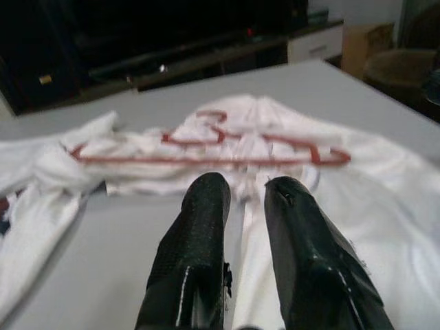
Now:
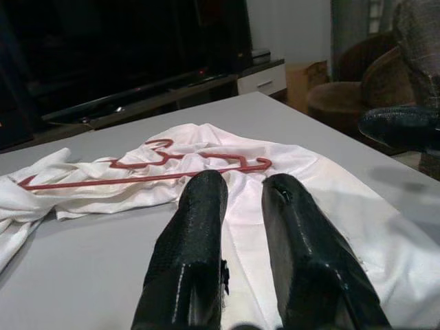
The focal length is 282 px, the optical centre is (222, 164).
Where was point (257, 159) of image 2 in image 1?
[332, 151]
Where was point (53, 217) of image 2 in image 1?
[103, 191]
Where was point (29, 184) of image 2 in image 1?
[80, 154]
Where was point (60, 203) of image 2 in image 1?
[110, 177]
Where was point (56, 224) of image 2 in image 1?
[106, 199]
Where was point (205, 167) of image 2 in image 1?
[269, 153]
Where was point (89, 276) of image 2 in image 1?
[142, 269]
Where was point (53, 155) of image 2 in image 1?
[101, 121]
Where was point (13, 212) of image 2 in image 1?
[64, 183]
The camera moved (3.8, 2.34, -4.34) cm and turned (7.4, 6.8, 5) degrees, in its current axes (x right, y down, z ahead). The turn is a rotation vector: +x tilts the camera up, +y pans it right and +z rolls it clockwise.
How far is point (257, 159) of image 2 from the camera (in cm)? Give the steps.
Match in image 1: (332, 151)
Lens distortion: small
With the camera's turn undone = (332, 151) rotated by (-7.4, -6.8, -5) degrees = (295, 180)
Disparity in x = 295 - 257 = 38 px
Pixels from centre = 295 - 222 = 73 px
Depth = (focal length · move right - pixels from centre · move ahead) / disparity = (282 · 3.8 - 73 · (-4.34)) / 38 = (1071.6 - (-316.82)) / 38 = 1388.42 / 38 = 36.5 cm
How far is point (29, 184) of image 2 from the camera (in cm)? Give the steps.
Match in image 1: (80, 154)
Lens distortion: small
With the camera's turn undone = (80, 154) rotated by (-7.4, -6.8, -5) degrees = (35, 206)
Disparity in y = 206 - 184 = 22 px
Pixels from centre = 206 - 164 = 42 px
Depth = (focal length · move down - pixels from centre · move ahead) / disparity = (282 · 2.34 - 42 · (-4.34)) / 22 = (659.88 - (-182.28)) / 22 = 842.16 / 22 = 38.3 cm
